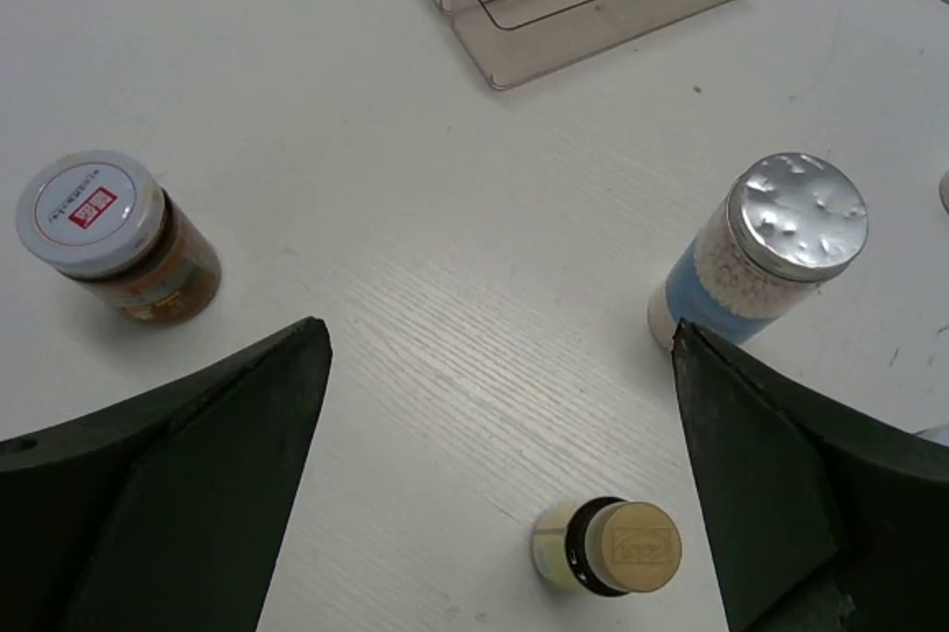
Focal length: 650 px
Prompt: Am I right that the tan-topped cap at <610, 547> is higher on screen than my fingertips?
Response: no

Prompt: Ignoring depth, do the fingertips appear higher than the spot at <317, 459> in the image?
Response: yes

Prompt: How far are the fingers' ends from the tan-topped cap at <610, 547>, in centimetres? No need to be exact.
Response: about 10 centimetres

